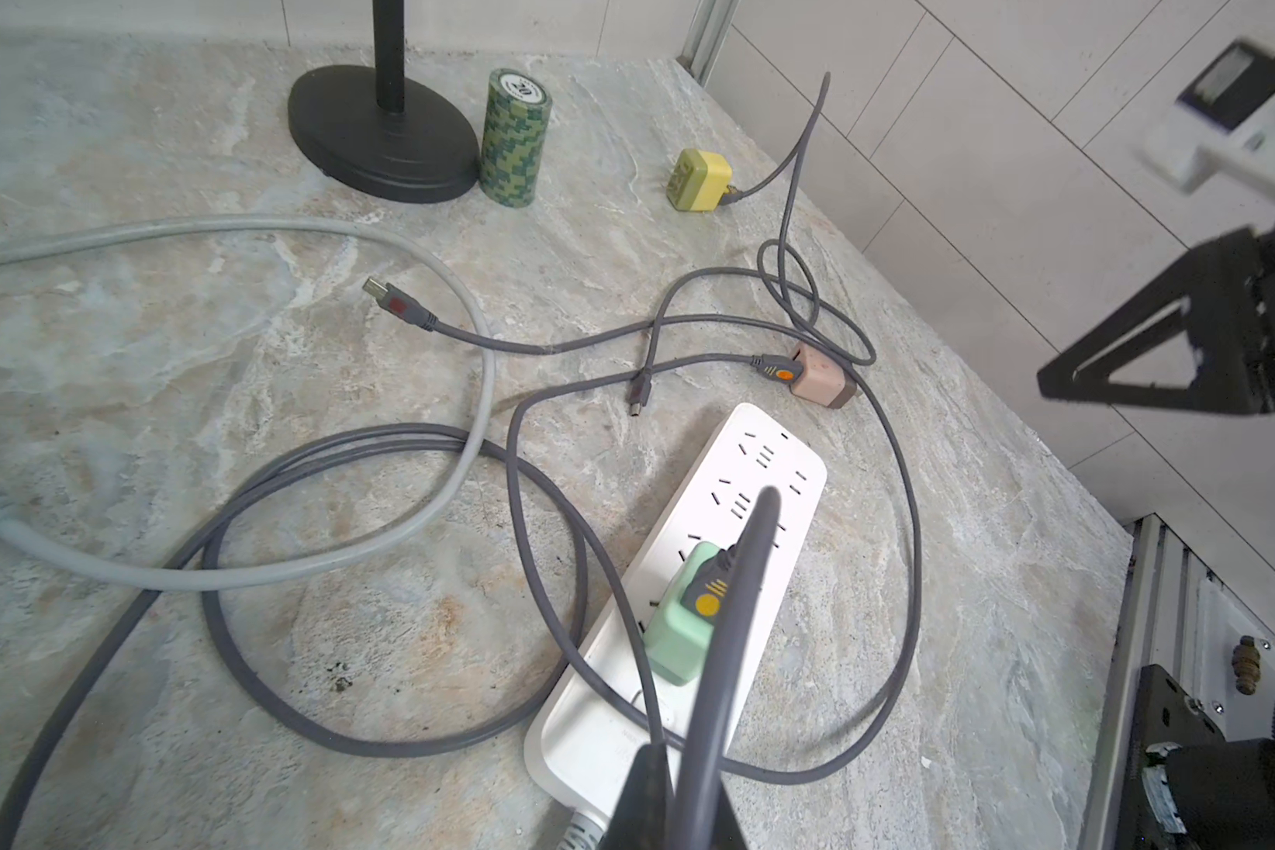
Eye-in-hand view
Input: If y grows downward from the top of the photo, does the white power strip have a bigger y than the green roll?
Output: Yes.
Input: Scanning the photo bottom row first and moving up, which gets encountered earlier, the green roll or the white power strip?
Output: The white power strip.
